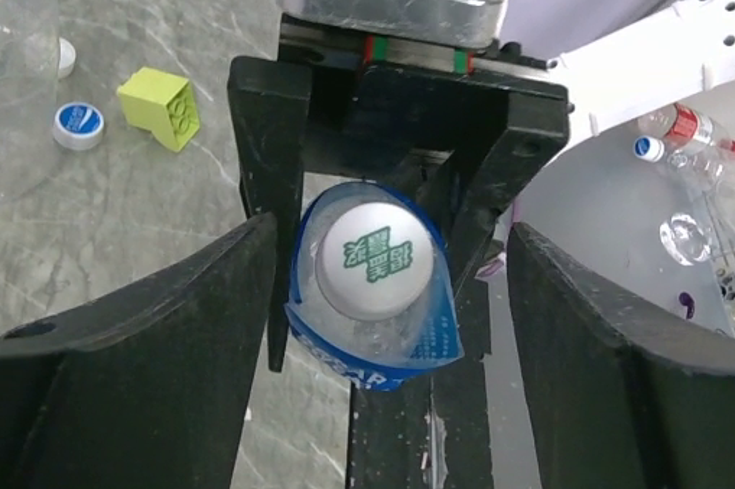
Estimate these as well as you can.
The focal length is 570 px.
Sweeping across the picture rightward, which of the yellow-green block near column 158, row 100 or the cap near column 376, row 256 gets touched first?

the yellow-green block

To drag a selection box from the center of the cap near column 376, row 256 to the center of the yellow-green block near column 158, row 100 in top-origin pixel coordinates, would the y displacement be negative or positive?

negative

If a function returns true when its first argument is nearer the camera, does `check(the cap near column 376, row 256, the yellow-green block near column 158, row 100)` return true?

yes

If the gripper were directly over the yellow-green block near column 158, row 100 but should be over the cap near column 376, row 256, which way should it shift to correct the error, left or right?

right

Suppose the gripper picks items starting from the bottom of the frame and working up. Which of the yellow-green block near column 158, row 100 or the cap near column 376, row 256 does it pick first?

the cap

